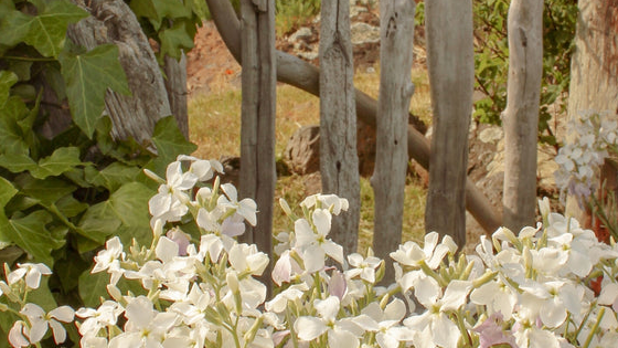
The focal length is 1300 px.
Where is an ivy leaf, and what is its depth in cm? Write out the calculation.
Location: (91, 82)
Edges: (86, 135), (98, 45)
Size in the image = sqrt((98 - 86)^2 + (135 - 45)^2) = 91 px
Real size: about 7.5 cm
Distance from the camera = focal length * real size / size in the image = 1300 * 7.5 / 91 = 107.1 cm
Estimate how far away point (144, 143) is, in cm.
116.3
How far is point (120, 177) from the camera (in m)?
1.095
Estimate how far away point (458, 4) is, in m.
1.540
